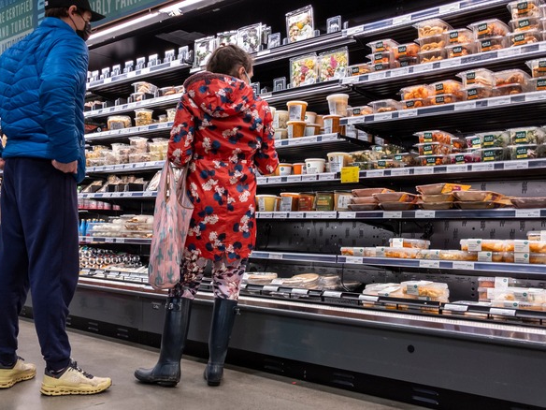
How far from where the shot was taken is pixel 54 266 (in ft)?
8.23

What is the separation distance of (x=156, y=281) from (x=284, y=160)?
2.42 metres

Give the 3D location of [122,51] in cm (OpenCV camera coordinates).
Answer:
(-158, -162, 587)

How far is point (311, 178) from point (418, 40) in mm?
1115

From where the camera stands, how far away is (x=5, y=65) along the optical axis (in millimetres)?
2679

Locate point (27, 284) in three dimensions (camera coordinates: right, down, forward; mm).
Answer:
(-1205, 388, 2734)

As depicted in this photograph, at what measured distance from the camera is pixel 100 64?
247 inches

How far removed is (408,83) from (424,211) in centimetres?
101

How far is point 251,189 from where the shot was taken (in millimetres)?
2882

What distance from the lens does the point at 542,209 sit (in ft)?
9.37

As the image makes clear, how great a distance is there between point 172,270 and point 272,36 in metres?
2.33

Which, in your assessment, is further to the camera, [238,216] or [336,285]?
[336,285]

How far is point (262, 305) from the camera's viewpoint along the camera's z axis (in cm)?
312

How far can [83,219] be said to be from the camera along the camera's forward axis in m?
6.37

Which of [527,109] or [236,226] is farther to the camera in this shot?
[527,109]

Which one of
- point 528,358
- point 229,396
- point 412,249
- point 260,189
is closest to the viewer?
point 528,358

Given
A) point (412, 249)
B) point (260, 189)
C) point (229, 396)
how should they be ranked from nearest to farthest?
point (229, 396) → point (412, 249) → point (260, 189)

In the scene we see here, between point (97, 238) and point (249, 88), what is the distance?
119 inches

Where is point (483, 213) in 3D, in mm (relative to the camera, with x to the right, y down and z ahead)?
(1150, 49, 3065)

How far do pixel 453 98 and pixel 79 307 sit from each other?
3.04 m

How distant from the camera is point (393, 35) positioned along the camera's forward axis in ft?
12.5

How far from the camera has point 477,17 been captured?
3482 millimetres
